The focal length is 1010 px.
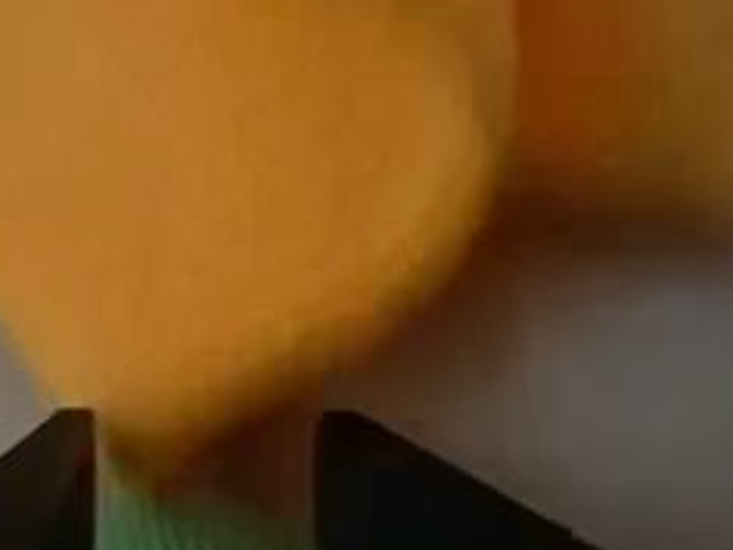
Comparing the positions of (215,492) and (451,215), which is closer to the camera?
(451,215)

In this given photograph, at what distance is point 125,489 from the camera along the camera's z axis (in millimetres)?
121

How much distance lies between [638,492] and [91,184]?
64 mm

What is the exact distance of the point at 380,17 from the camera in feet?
0.320

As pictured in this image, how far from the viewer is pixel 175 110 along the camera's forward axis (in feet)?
0.339

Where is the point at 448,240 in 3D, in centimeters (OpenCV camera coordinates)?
(0.7, -0.3, 9.9)

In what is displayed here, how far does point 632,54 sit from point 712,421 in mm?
36

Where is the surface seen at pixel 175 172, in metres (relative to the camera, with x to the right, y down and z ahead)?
(-0.020, -0.011, 0.104)

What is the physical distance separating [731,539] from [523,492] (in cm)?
1.9

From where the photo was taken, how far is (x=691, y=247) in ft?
0.353

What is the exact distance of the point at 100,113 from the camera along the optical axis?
108mm

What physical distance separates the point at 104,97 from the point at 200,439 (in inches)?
1.54

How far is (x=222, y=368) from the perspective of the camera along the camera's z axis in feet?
0.339

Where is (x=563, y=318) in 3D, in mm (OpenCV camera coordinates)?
(20, 5, 111)

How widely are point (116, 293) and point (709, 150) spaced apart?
2.35 inches

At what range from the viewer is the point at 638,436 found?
0.348 feet

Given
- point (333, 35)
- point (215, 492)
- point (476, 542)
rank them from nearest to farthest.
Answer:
point (476, 542) → point (333, 35) → point (215, 492)

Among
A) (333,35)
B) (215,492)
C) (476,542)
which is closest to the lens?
(476,542)

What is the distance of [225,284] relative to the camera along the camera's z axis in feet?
0.335

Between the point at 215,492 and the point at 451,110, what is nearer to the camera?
the point at 451,110

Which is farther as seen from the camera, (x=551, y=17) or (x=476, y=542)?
(x=551, y=17)

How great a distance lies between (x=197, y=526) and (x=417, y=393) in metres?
0.030

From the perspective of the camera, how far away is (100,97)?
10.8 cm
